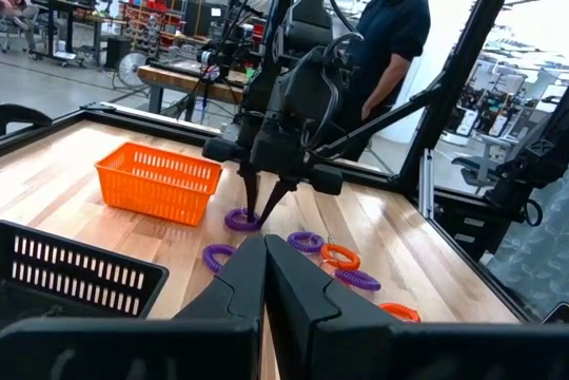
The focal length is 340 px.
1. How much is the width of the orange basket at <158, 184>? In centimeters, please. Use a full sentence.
For the orange basket at <158, 184>, the width is 14.2cm.
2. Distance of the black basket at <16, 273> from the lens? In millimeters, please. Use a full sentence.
The black basket at <16, 273> appears at a camera distance of 293mm.
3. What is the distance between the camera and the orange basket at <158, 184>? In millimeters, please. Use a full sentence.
The camera is separated from the orange basket at <158, 184> by 419mm.
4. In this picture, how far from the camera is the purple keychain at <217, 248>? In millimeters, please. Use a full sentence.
The range from the camera to the purple keychain at <217, 248> is 407mm.
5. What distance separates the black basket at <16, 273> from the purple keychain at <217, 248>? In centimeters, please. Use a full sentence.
The distance of the black basket at <16, 273> from the purple keychain at <217, 248> is about 20.3cm.
